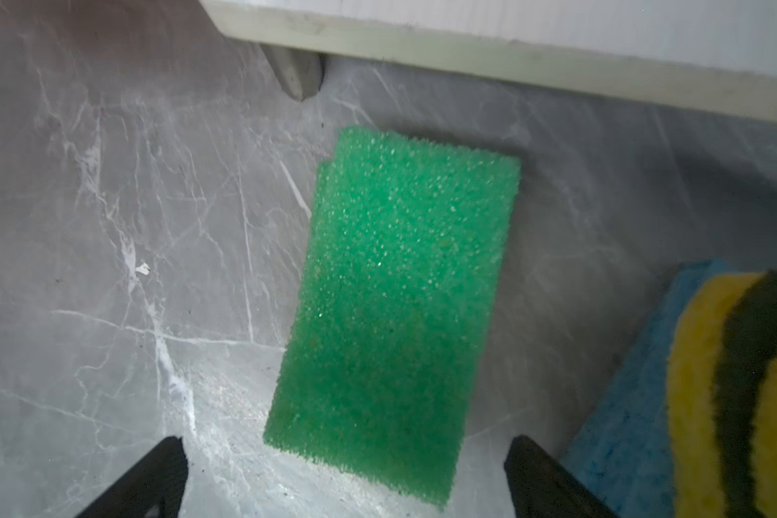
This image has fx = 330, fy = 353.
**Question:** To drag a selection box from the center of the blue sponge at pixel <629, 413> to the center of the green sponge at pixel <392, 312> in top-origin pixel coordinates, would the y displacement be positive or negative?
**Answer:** negative

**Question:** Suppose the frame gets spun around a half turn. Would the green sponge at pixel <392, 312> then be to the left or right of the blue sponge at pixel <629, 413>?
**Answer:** right

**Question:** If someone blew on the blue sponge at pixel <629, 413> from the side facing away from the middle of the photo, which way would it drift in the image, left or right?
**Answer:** left

